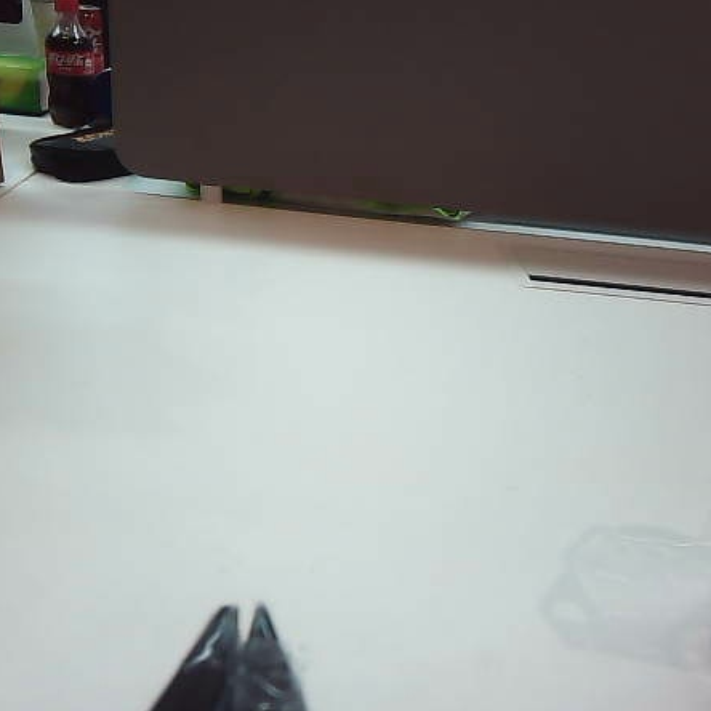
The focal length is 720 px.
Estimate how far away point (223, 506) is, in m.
0.356
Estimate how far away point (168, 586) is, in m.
0.309
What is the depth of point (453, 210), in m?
0.801
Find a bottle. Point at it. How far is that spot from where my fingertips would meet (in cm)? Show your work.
Where the fingertips would meet: at (243, 635), depth ≈ 9.5 cm
Bottle: at (68, 45), depth ≈ 95.4 cm
Ahead = object depth − fingertip depth = 95.4 − 9.5 = 85.9 cm
Right of the fingertips ≈ -31.3 cm
Down from the fingertips ≈ -42.9 cm
Straight-line distance = √(ahead² + right² + down²) = √(85.9² + (-31.3)² + (-42.9)²) = 101.0 cm
